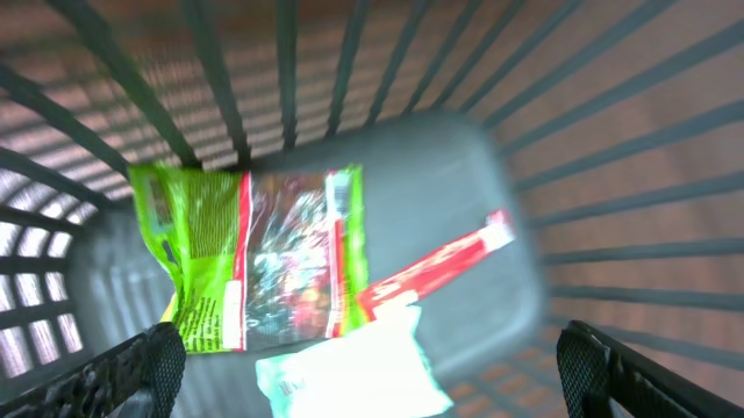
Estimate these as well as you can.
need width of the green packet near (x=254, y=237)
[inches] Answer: approximately 6.3 in
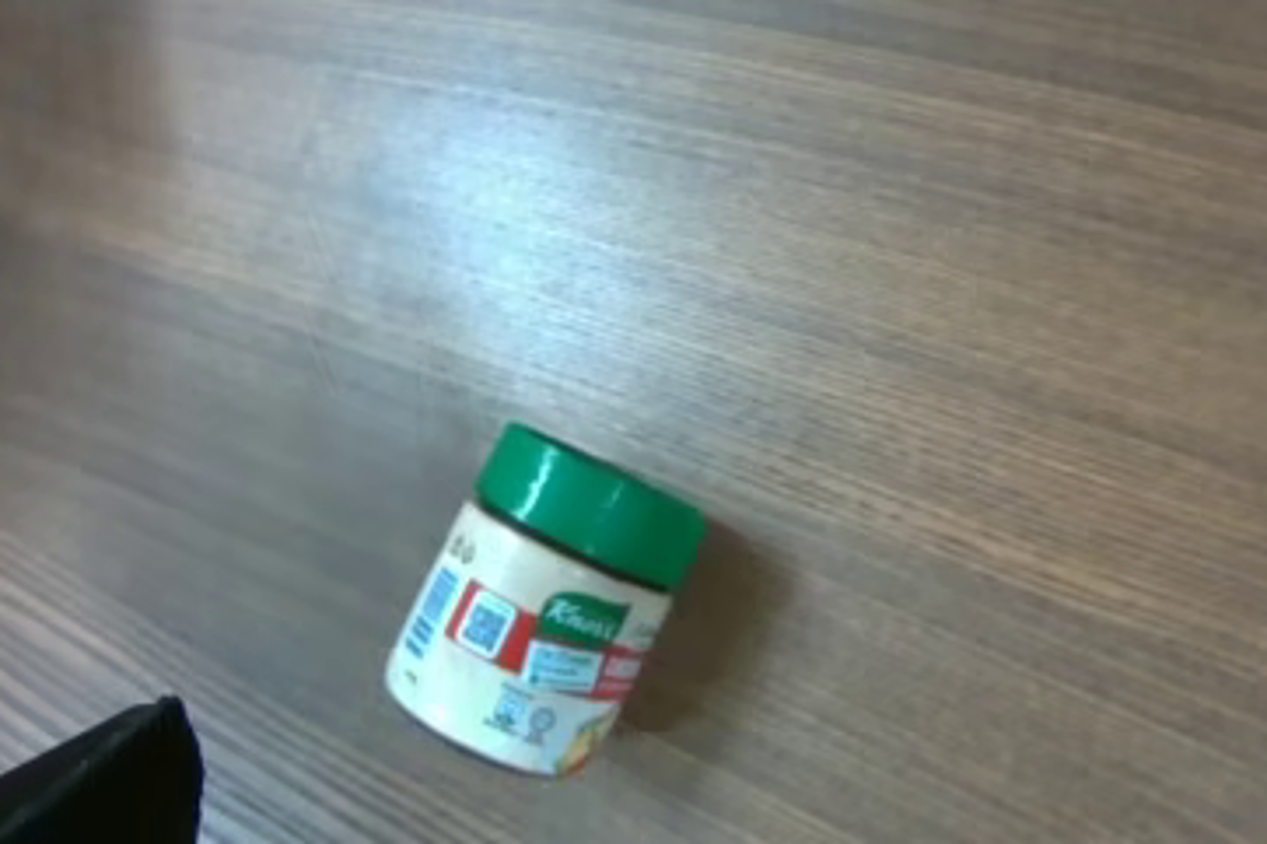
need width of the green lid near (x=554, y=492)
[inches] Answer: approximately 0.9 in
